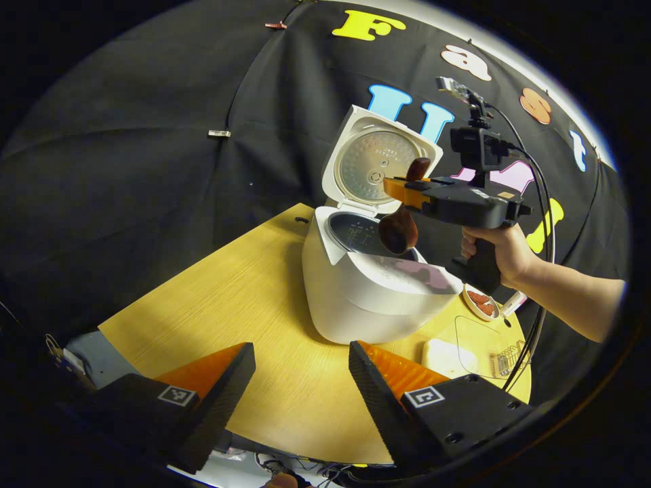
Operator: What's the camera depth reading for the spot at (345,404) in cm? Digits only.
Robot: 24.8
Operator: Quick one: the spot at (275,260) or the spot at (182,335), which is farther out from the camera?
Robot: spot at (275,260)
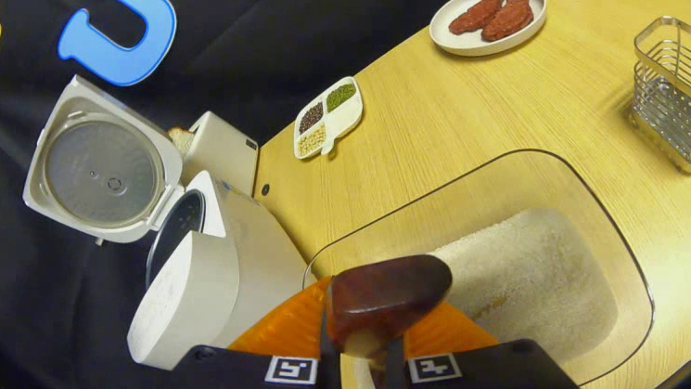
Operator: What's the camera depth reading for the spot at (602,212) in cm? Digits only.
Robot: 17.5
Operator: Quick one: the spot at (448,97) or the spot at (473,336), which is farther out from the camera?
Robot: spot at (448,97)
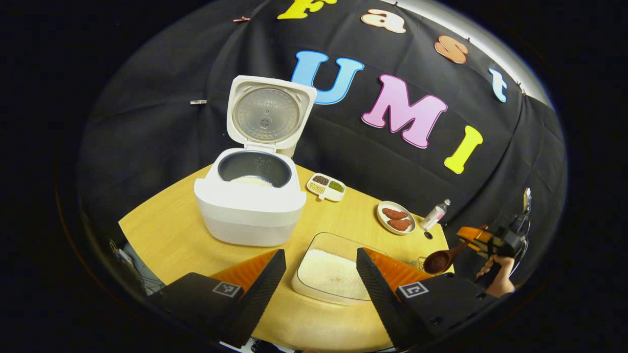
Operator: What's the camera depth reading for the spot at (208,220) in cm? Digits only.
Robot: 27.5
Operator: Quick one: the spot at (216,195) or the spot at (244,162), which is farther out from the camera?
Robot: spot at (244,162)
